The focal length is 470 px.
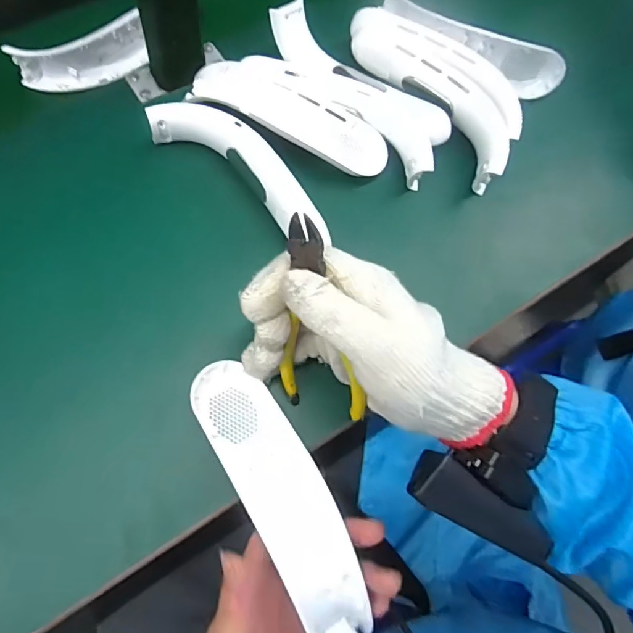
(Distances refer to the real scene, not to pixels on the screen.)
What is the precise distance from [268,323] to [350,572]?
6.31 inches

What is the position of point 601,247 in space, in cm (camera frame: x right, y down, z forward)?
(24.2, -6.4, 43.8)

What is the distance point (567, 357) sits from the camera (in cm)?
84.9

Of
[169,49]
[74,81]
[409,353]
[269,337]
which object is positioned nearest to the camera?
[409,353]

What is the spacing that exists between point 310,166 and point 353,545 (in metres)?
0.293

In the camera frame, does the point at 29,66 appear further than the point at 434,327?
Yes

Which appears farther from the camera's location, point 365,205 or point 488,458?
point 365,205

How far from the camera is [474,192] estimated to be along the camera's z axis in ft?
1.454

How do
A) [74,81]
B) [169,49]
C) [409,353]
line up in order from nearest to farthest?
[409,353]
[169,49]
[74,81]

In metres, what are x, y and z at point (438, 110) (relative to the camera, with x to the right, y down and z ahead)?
(0.110, -0.189, 0.423)

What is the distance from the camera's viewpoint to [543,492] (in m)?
0.298

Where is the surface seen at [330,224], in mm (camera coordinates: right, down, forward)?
(12, -84, 419)

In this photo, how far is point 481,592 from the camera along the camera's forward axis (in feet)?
1.589

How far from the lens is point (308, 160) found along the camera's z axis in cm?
41.1

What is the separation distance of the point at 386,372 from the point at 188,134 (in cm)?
27.5

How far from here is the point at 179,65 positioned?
1.295 ft

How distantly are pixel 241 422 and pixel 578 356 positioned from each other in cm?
65.0

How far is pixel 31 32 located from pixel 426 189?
0.434 m

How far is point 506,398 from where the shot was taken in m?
0.290

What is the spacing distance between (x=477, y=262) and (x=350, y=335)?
0.696ft

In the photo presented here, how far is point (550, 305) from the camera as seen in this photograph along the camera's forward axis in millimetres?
1218

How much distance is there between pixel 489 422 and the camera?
11.36 inches

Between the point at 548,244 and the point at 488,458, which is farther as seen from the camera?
the point at 548,244
